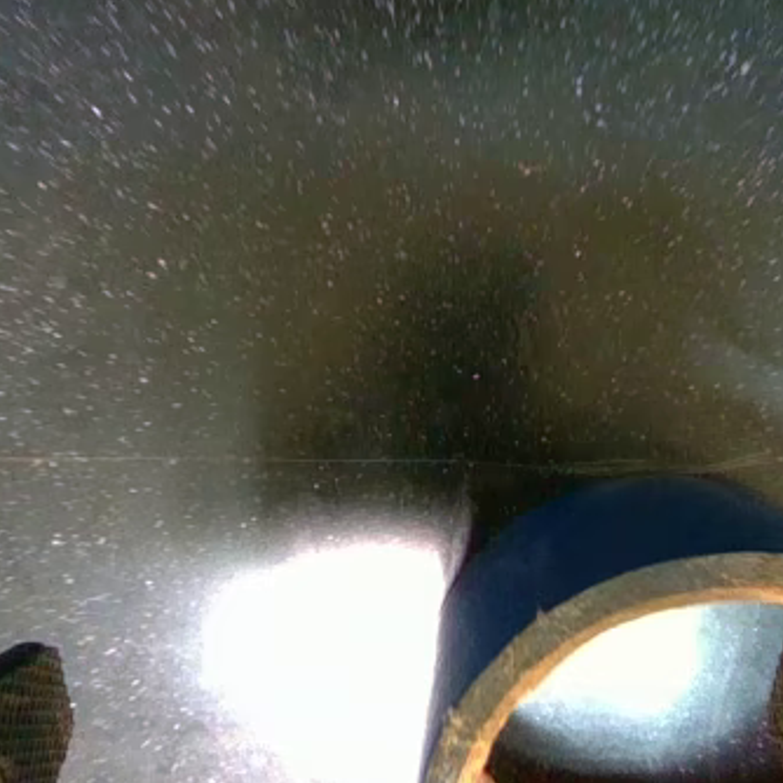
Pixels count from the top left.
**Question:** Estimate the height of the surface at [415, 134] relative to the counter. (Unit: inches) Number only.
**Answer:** 0.0

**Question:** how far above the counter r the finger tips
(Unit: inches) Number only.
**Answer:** 2.2

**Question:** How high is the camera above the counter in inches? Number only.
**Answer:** 5.9

